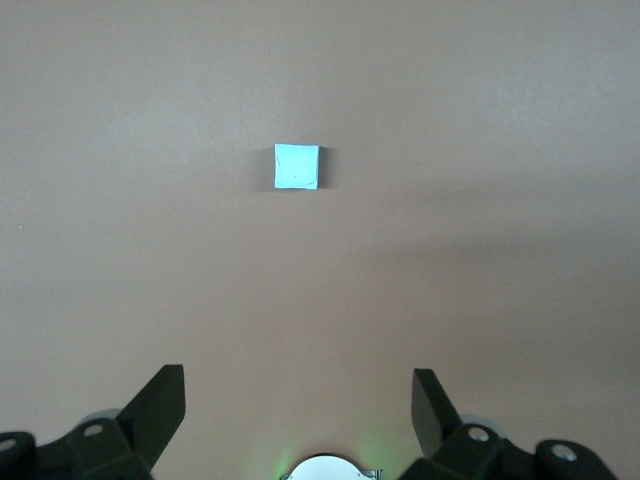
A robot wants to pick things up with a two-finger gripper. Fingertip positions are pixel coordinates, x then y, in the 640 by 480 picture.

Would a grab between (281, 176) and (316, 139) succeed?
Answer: No

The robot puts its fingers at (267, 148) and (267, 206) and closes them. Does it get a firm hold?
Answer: No

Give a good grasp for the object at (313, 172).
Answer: [[271, 166], [324, 167]]

